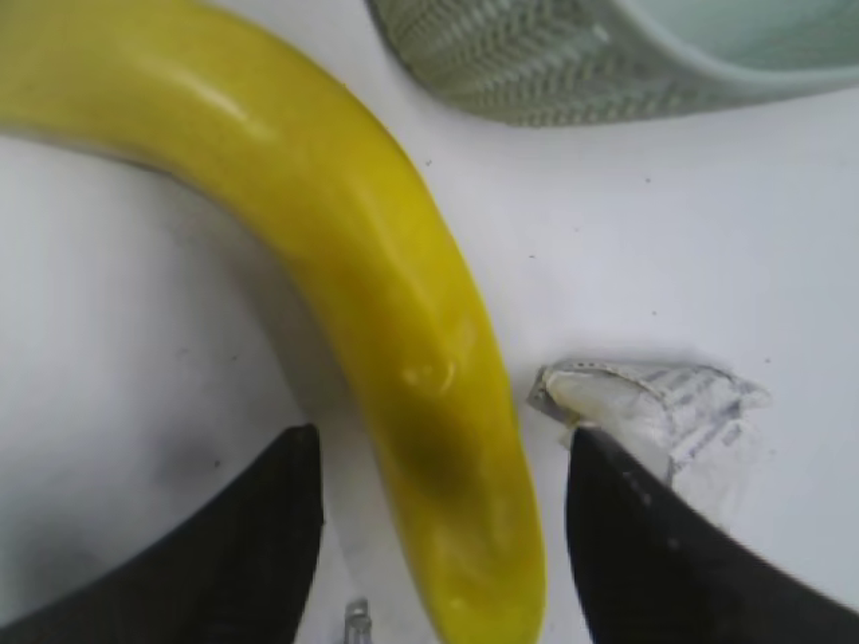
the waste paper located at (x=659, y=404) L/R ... Right
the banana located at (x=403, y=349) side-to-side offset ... Left by 0.8 cm
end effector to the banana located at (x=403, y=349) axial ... 2.0 cm
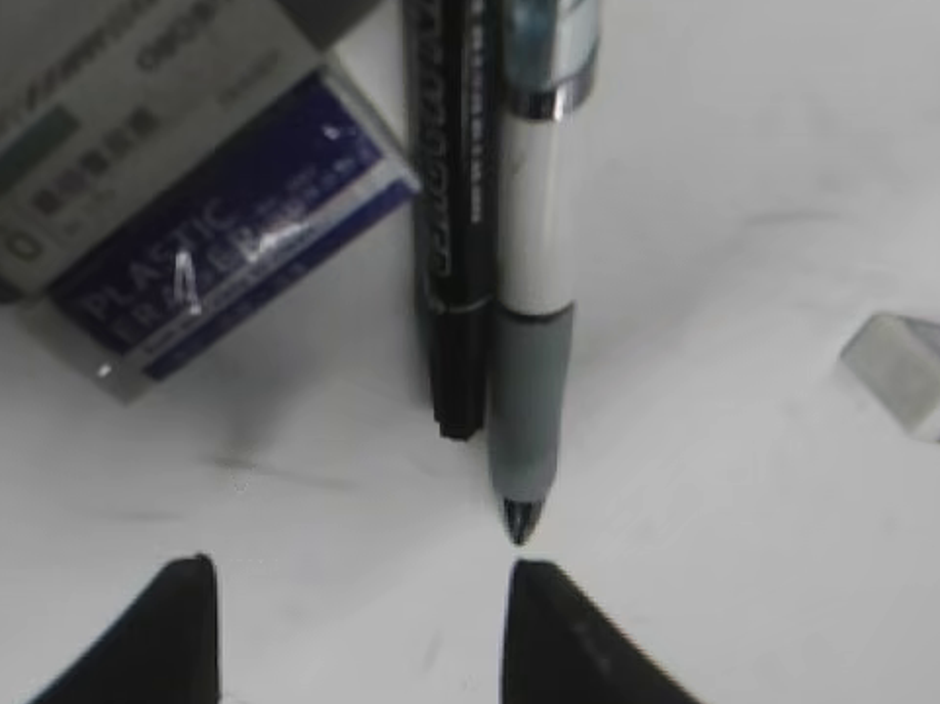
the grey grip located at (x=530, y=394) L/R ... Right
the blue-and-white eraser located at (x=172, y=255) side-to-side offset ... Left by 2.3 cm
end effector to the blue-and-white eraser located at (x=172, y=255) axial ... 1.4 cm
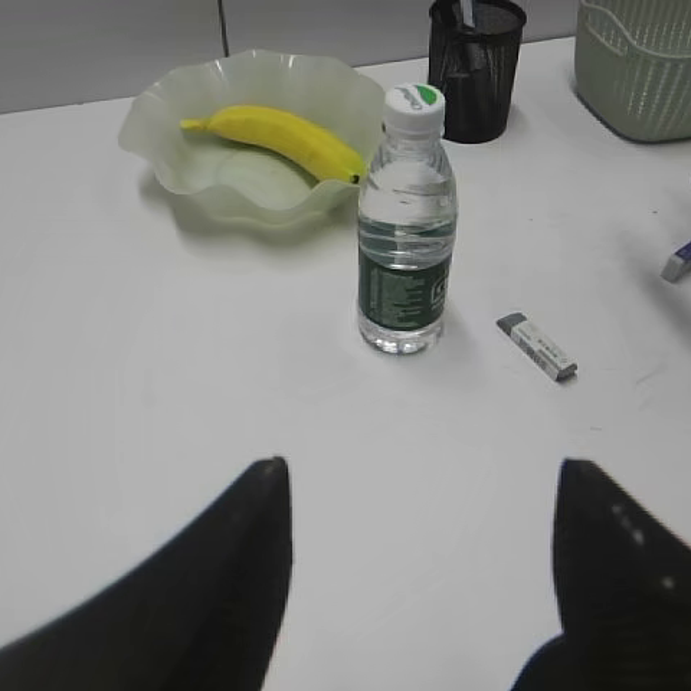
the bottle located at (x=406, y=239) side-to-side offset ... Left by 0.4 cm
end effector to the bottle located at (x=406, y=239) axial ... 28.9 cm
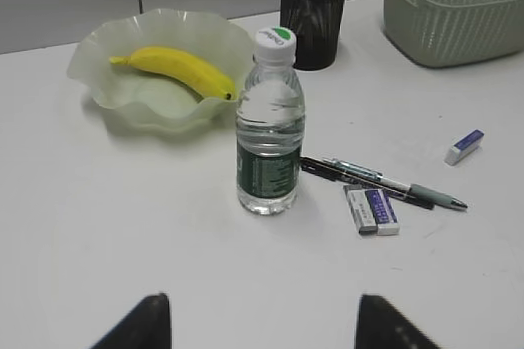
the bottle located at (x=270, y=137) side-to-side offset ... Right by 1.1 cm
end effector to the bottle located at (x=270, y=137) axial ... 28.8 cm
